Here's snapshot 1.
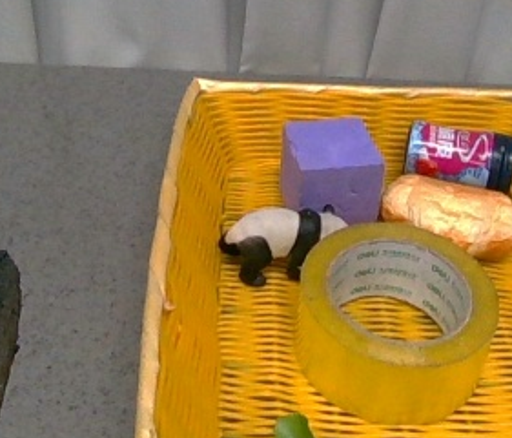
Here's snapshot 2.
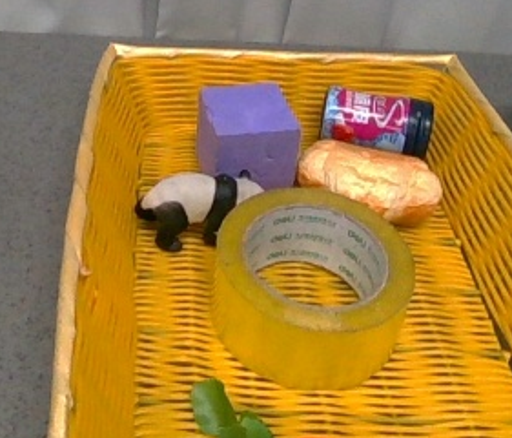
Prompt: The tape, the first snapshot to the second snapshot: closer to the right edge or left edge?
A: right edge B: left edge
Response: B

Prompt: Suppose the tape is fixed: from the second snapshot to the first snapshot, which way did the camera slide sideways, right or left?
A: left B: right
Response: A

